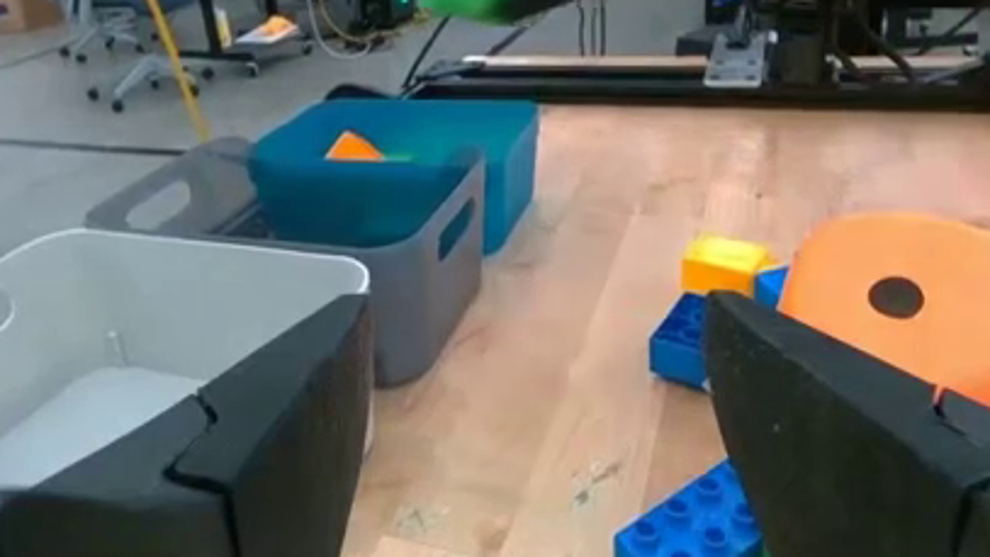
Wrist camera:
A vertical line starts at the photo's centre and slides sideways. To cross the white bin at (142, 314) before reaching a side edge, which way should it slide, left or right? Return JSON. Answer: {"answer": "left"}
To line up the gripper with the orange soft die at (925, 290), which way, left or right, should the orange soft die at (925, 290) be moved in the camera's view? Return JSON. Answer: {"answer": "left"}
